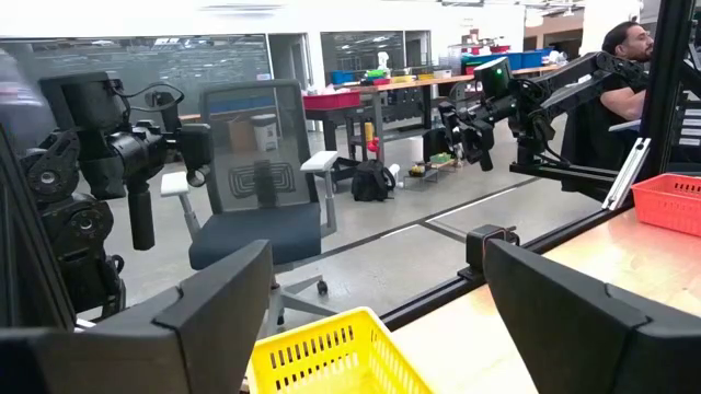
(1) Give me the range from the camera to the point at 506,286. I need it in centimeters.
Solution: From the viewpoint of this photo, the point at 506,286 is 9 centimeters away.
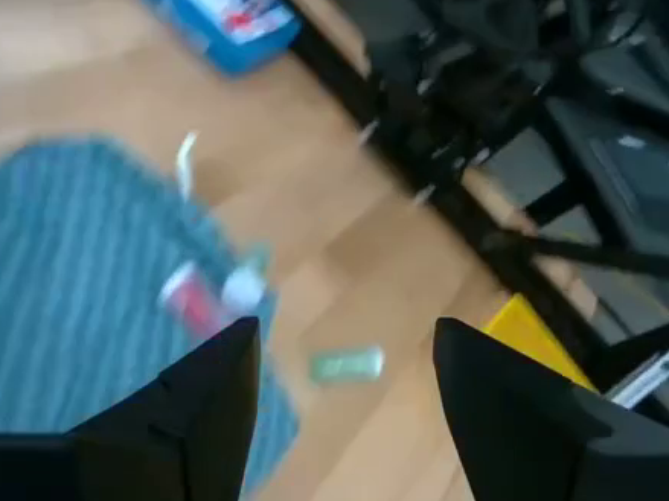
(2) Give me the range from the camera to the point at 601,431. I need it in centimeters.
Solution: From the viewpoint of this photo, the point at 601,431 is 6 centimeters away.
